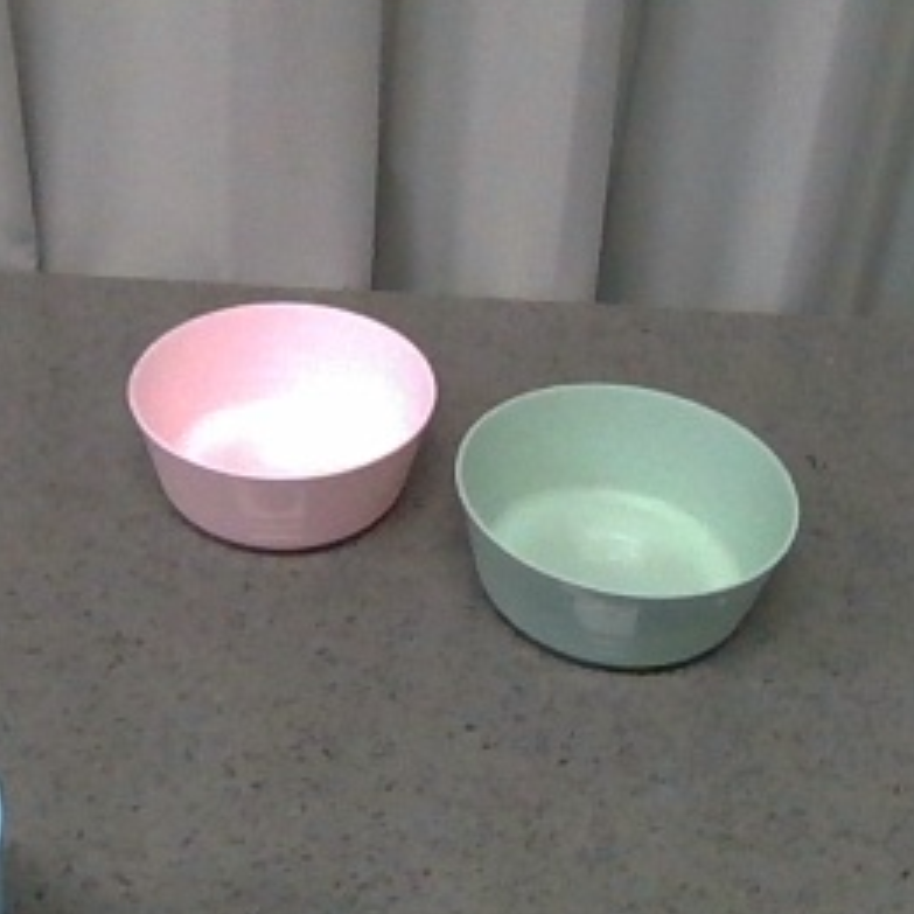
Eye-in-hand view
Give me the width of the pink bowl, please. Reply in plain English. 11.2 centimetres, roughly.
